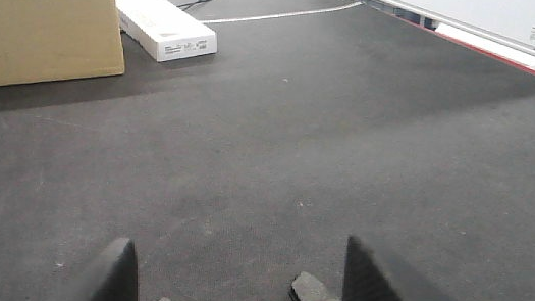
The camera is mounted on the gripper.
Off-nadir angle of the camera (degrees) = 61
